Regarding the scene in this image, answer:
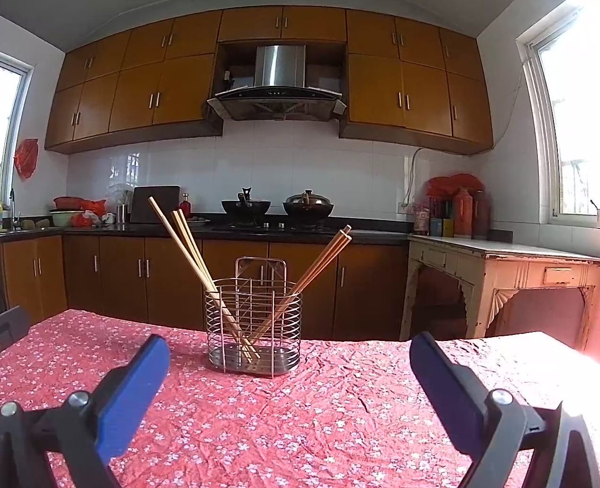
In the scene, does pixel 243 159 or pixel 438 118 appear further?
pixel 243 159

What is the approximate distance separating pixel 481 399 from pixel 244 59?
7.743 feet

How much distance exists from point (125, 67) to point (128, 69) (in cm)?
4.4

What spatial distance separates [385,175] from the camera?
205.2 cm

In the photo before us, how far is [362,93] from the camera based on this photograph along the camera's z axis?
164.3 centimetres

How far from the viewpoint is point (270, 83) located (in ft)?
5.559

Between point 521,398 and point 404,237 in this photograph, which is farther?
point 404,237

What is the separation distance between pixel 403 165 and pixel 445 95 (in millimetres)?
643

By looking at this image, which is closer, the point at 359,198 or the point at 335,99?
the point at 335,99

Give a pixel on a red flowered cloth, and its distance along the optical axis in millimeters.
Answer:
(315, 440), 263 millimeters

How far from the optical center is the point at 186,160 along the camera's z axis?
2048mm

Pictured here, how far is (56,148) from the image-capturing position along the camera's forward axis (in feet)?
5.677

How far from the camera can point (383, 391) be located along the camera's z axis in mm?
367

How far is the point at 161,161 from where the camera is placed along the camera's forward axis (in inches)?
80.71

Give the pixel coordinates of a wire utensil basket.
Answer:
(255, 326)

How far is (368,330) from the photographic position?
1588 millimetres

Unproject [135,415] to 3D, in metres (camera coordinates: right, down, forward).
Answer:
(-0.053, 0.055, 0.072)

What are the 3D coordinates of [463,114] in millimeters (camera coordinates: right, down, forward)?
(1142, -913, 1653)

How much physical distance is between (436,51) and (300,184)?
4.805 ft
